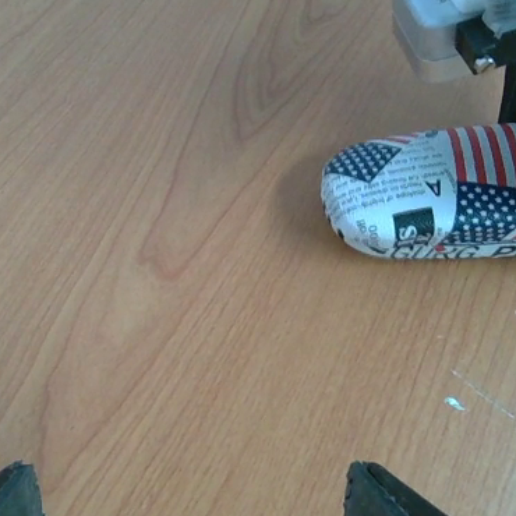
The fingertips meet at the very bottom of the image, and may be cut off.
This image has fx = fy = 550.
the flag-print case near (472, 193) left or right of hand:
right
